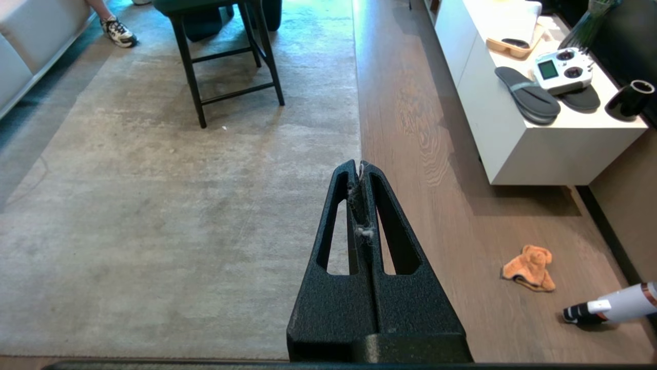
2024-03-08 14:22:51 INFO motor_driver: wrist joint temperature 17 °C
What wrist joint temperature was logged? The logged wrist joint temperature was 17 °C.
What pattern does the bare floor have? Wood grain
Next, the distance between the surface at (210,244) and the spot @ (529,261). Reply in plain English. Roughly 1140 mm in a straight line.
Let me know the depth of the surface at (639,242). Reply in plain English. I'd say 1118 mm.
Compute the depth of the spot @ (529,261) in camera coordinates. Reply in plain English. Approximately 1167 mm.
Depth ordering question: the surface at (400,34) in front of the surface at (471,206) relative to the camera? (Y/N) N
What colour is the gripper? The gripper is black.
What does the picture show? A black gripper points over a grey rug and wooden floor, with a stool, a white cabinet holding slippers and a remote controller, and a small orange item on the floor.
